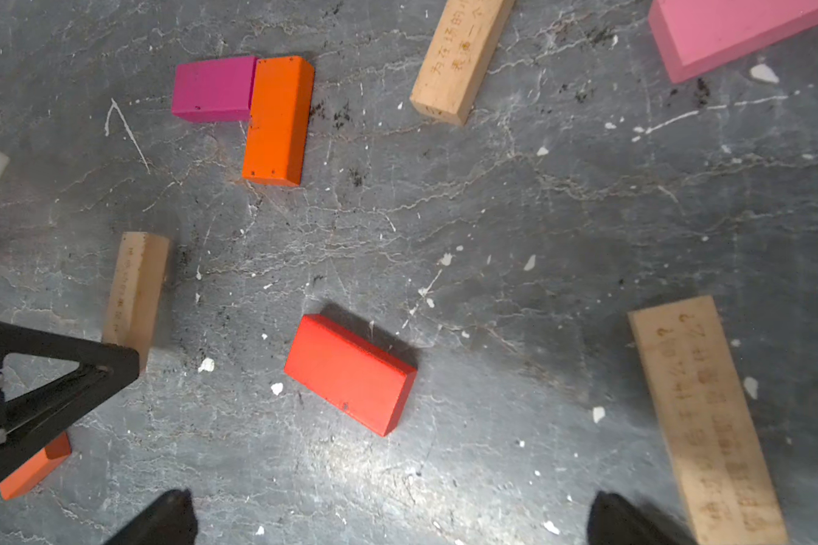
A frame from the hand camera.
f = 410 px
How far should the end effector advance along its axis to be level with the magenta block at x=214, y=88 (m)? Roughly 0.187 meters
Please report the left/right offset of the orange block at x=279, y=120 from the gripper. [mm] Left: 64 millimeters
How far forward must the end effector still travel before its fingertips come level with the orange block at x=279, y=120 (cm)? Roughly 16.1 centimeters
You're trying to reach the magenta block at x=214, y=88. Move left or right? Left
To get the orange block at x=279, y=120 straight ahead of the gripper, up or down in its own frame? Up
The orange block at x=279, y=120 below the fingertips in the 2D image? No
